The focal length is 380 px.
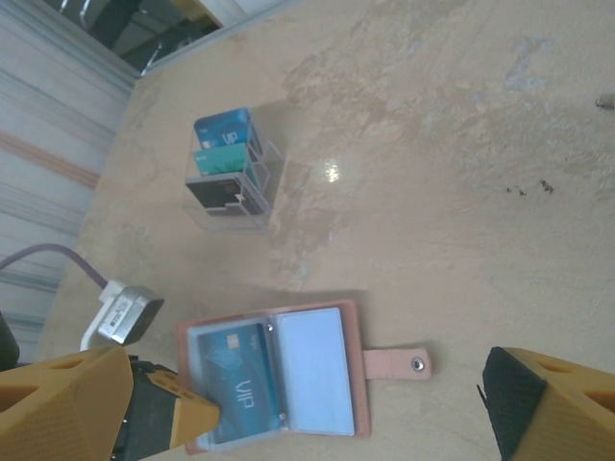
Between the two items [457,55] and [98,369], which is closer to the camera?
[98,369]

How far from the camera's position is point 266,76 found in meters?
0.530

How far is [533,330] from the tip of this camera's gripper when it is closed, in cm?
21.8

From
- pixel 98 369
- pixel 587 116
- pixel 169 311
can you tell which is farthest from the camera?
pixel 169 311

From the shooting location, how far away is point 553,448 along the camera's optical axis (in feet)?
0.229

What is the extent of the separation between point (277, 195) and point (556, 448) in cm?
38.1

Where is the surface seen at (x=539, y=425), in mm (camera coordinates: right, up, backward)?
(46, -39, -73)

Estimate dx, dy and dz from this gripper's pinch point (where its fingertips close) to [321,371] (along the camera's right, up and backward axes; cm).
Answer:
(1.3, -8.3, -21.5)

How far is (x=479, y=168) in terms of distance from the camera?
0.308 m

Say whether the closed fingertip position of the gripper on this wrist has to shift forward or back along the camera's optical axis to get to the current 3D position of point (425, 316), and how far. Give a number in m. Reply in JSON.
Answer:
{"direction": "forward", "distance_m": 0.198}

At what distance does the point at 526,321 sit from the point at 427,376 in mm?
78

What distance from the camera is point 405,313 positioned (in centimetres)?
30.1

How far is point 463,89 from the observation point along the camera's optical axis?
0.342 m

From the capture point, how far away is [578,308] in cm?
23.8

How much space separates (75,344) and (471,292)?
572 millimetres

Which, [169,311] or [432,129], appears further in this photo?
[169,311]

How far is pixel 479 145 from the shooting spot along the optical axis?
0.314m

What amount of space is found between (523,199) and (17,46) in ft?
2.810

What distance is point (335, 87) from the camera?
0.440m

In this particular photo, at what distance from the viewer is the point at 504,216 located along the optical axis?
0.283m

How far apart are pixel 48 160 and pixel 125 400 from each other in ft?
2.617

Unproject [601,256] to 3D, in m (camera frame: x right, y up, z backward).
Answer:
(0.190, -0.018, -0.241)

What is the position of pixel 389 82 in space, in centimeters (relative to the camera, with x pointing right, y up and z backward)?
(8.8, 15.3, -39.5)

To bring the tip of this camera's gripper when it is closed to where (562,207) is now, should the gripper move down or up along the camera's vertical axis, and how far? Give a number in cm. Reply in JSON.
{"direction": "up", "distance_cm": 4.8}

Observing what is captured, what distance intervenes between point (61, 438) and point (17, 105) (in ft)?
2.712

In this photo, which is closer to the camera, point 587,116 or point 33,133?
point 587,116

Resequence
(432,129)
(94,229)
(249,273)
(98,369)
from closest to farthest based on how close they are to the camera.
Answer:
(98,369) → (432,129) → (249,273) → (94,229)
